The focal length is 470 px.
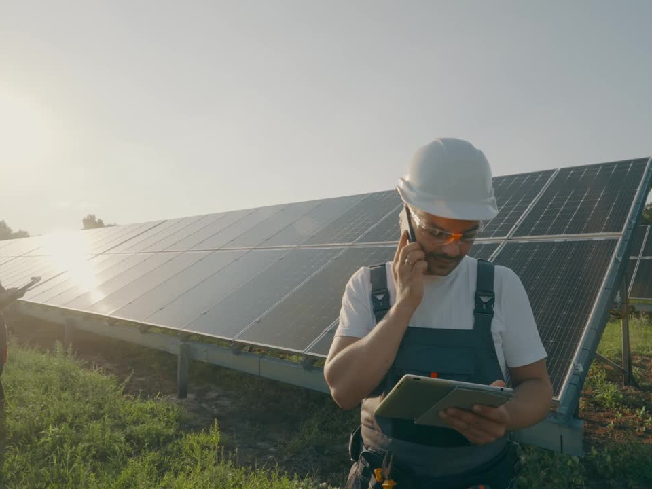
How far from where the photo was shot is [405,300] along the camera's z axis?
178 centimetres

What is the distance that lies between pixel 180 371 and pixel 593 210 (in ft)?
20.9

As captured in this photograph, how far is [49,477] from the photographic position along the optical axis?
4715mm

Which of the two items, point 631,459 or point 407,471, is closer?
point 407,471

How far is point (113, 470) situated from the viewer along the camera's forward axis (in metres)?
4.94

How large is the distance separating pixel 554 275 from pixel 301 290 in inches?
136

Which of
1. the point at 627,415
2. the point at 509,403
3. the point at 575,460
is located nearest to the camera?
the point at 509,403

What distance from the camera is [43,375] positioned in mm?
7835

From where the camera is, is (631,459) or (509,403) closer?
(509,403)

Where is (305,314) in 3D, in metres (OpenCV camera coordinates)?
(-0.26, 0.92, 6.17)

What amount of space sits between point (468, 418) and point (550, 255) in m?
4.36

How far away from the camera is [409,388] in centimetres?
155

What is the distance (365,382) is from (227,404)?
619 cm

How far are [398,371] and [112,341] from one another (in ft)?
37.6

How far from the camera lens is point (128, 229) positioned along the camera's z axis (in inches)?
782

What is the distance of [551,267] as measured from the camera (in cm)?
517

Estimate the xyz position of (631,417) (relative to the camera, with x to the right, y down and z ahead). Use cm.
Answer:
(436, 246, 640)

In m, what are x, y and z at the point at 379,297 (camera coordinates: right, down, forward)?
(0.23, 0.23, 2.01)

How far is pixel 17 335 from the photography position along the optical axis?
1314 centimetres

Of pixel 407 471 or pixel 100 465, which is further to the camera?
pixel 100 465

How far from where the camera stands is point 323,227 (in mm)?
9656

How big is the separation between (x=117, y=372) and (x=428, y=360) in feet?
28.9

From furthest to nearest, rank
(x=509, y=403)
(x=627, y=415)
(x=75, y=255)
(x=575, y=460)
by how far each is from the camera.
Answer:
(x=75, y=255) → (x=627, y=415) → (x=575, y=460) → (x=509, y=403)
